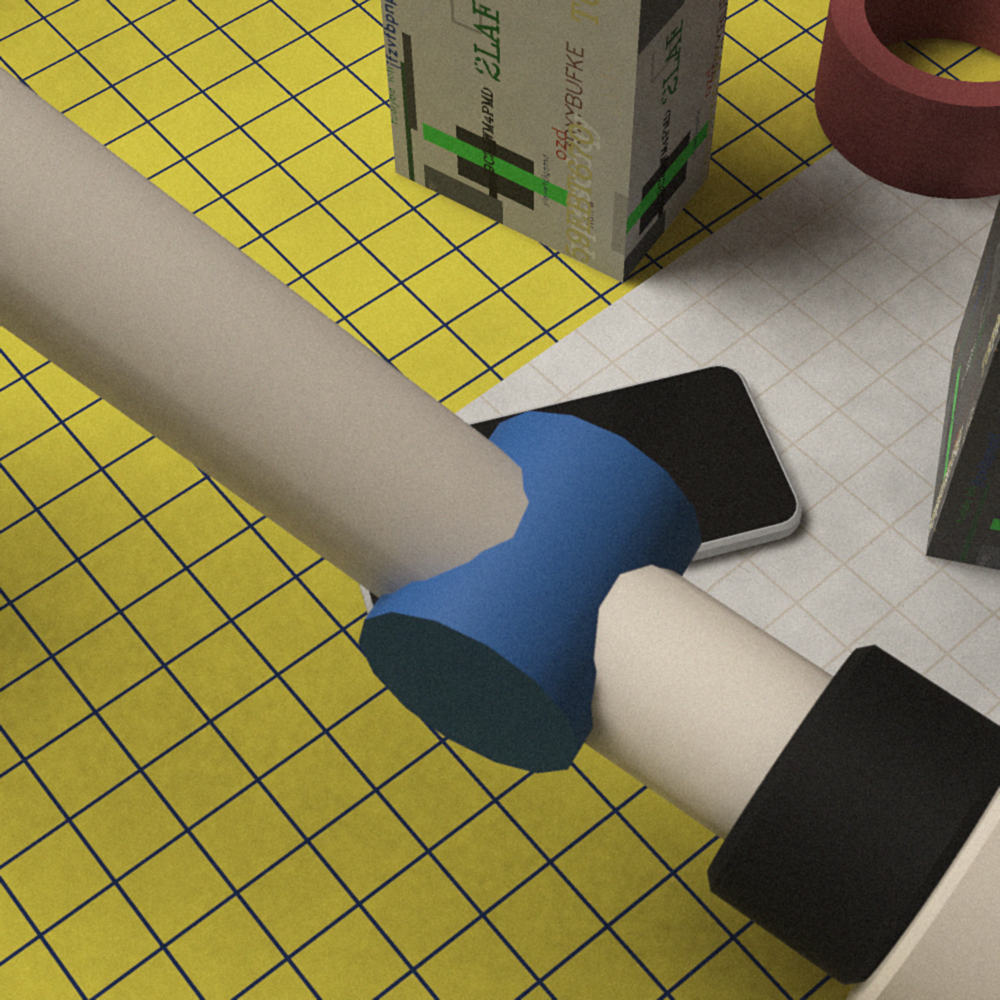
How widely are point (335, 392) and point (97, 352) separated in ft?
0.167

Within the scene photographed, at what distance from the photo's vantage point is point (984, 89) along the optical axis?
26.11 inches

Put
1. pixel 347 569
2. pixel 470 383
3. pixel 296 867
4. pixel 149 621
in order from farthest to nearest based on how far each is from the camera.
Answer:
pixel 470 383, pixel 149 621, pixel 296 867, pixel 347 569

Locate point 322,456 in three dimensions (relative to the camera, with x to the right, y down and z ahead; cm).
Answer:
(-3.8, -0.9, 39.8)

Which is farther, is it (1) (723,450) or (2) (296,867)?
(1) (723,450)

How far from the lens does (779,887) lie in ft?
1.283

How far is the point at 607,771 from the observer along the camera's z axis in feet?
1.873

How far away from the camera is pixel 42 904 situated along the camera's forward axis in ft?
1.802

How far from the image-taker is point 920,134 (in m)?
0.675

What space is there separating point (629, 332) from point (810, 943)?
0.311 metres

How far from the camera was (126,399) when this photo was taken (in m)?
0.396

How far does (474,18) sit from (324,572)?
0.193 m

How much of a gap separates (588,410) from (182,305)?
0.877 ft

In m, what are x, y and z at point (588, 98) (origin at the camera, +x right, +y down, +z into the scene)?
(0.030, -0.135, 0.616)

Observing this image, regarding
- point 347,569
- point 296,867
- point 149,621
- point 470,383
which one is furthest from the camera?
point 470,383

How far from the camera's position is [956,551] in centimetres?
60.3

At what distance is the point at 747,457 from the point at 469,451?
9.03 inches

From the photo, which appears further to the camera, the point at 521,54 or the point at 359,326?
the point at 359,326

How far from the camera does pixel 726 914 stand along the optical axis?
54.5 centimetres

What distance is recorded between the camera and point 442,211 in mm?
702

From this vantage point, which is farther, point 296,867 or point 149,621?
point 149,621

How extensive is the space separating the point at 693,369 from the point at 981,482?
0.389ft

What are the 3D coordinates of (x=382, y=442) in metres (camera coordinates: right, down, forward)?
(-0.026, -0.013, 0.401)
